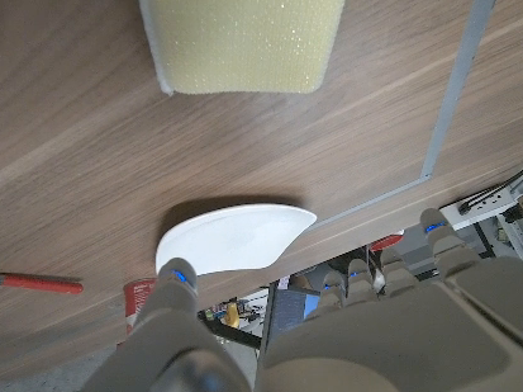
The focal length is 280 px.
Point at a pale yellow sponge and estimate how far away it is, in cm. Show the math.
Position in the image: (238, 39)
Endpoints: (150, 41), (333, 41)
Size in pixels = 333 - 150 = 183 px
Actual size ≈ 10.3 cm
Depth = focal length * actual size / size in pixels = 280 * 10.3 / 183 = 15.8 cm
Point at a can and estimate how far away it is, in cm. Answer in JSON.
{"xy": [139, 288], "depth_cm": 46.7}
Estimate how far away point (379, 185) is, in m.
0.431
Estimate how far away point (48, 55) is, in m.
0.152
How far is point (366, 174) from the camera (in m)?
0.385
